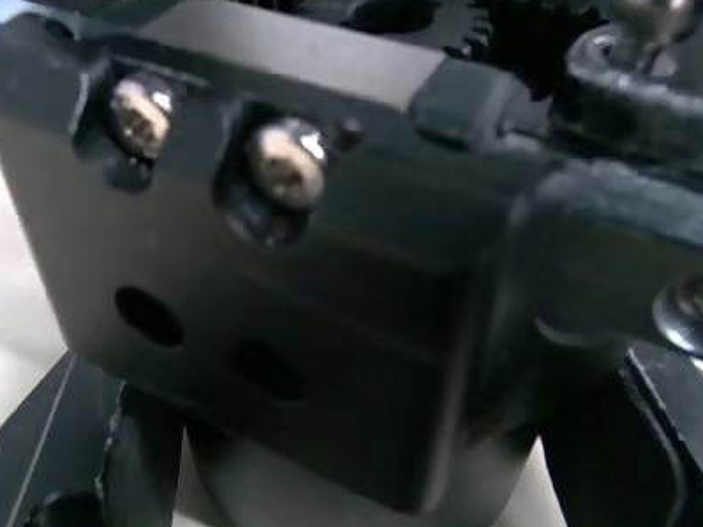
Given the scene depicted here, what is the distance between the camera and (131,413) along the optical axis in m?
0.07

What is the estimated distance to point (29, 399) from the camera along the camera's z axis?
0.06 m

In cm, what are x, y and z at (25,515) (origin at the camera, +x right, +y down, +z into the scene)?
(-2.6, 2.0, 5.4)

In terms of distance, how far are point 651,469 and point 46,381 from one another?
57 millimetres

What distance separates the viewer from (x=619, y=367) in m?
0.07

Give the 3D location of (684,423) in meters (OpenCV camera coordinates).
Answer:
(0.029, 0.014, 0.063)

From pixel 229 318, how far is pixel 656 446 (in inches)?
1.58

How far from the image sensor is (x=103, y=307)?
51 millimetres

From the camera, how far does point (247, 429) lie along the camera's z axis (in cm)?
5.3

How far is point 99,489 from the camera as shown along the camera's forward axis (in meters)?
0.06

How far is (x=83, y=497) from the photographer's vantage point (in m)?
0.06

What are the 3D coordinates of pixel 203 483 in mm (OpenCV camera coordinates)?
(-18, 27, 86)

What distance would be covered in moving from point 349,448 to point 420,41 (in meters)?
0.03

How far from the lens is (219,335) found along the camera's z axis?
0.05 meters

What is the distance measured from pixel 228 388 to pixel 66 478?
0.02 metres

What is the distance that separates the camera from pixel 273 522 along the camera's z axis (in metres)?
0.07

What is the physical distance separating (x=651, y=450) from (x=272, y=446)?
34 millimetres
